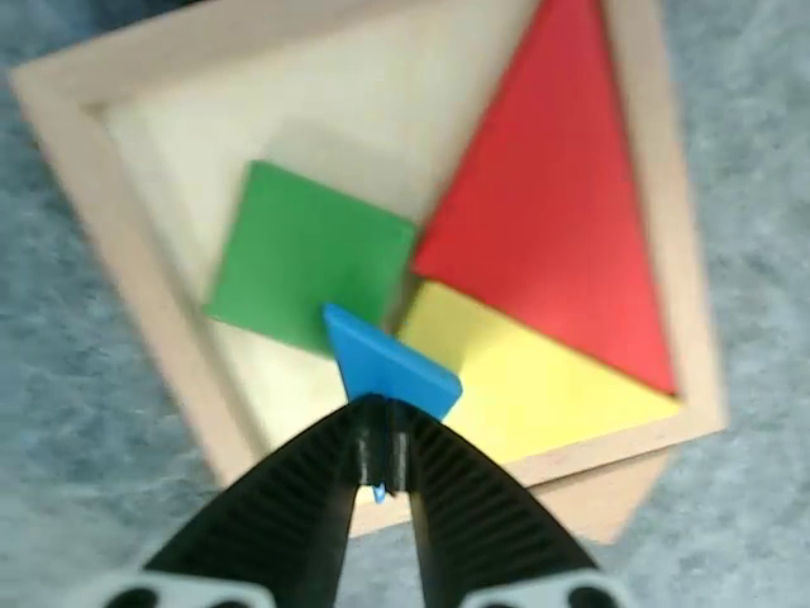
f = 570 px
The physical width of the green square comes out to 3.6 centimeters.
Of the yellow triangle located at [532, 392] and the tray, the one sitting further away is the yellow triangle.
